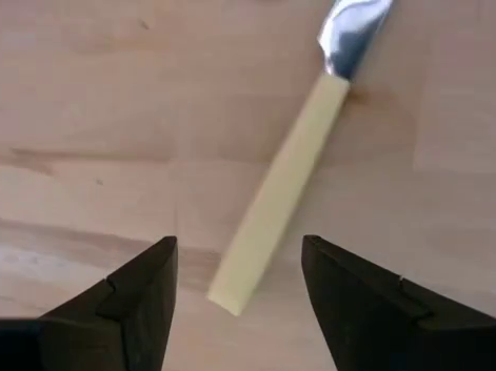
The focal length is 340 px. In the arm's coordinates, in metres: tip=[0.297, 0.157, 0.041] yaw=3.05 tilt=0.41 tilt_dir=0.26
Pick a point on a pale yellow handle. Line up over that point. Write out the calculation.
Pale yellow handle: pixel (280, 215)
Where the gripper would land: (262, 206)
Error right in the picture ≈ 0.008 m
Error up in the picture ≈ -0.001 m
Picture right, in the arm's axes = (cos(yaw), sin(yaw)) = (cos(3.05), sin(3.05)) = (-0.996, 0.091)
Picture up, in the arm's axes = (-sin(yaw), cos(yaw)) = (-0.091, -0.996)
Move = error right × picture right + error up × picture up = 0.008 × (-0.996, 0.091) + (-0.001) × (-0.091, -0.996) = (-0.008, 0.002) m
New position = tip + move = (0.297, 0.157) + (-0.008, 0.002) = (0.289, 0.159) m
Distance to move = √((-0.008)² + 0.002²) = 0.008 m
Lined up before the move (within 0.02 m)? 0.008 < 0.02, so yes
